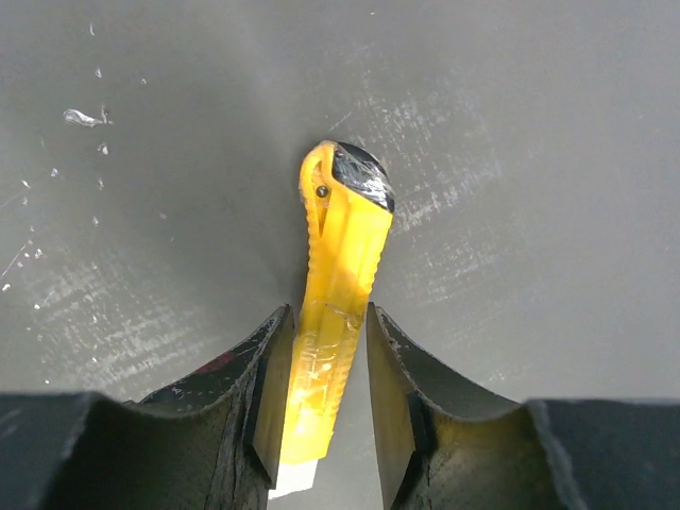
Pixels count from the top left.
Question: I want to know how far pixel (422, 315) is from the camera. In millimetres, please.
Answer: Pixel (422, 315) is at a depth of 169 millimetres.

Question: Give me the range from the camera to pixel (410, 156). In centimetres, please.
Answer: Looking through the camera, pixel (410, 156) is about 15.1 centimetres away.

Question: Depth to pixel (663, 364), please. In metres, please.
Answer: From where the picture was taken, pixel (663, 364) is about 0.193 metres away.

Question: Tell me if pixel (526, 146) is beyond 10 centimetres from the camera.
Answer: Yep

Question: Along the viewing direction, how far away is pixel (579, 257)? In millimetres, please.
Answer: The camera is separated from pixel (579, 257) by 171 millimetres.

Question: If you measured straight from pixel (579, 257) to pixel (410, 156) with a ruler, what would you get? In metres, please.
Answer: Going straight from pixel (579, 257) to pixel (410, 156) covers 0.085 metres.

